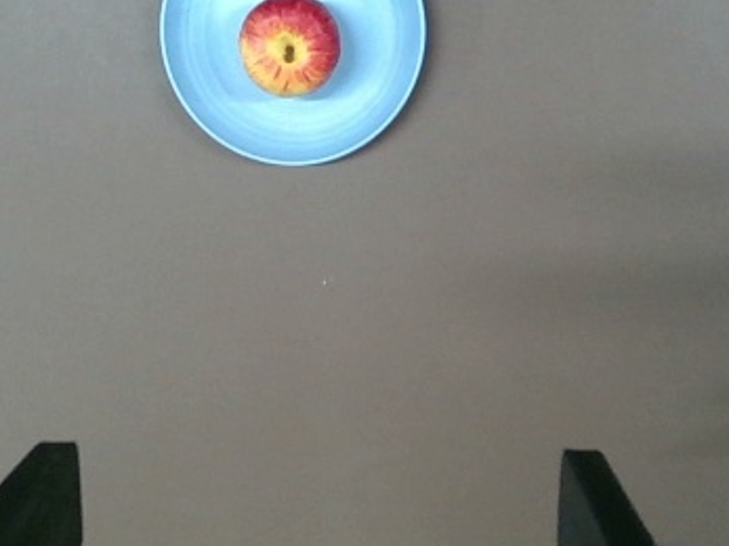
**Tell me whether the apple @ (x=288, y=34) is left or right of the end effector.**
Left.

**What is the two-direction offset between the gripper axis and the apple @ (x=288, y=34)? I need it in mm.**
Left: 48 mm, up: 134 mm.

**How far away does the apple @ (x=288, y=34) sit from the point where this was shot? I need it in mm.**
About 564 mm.

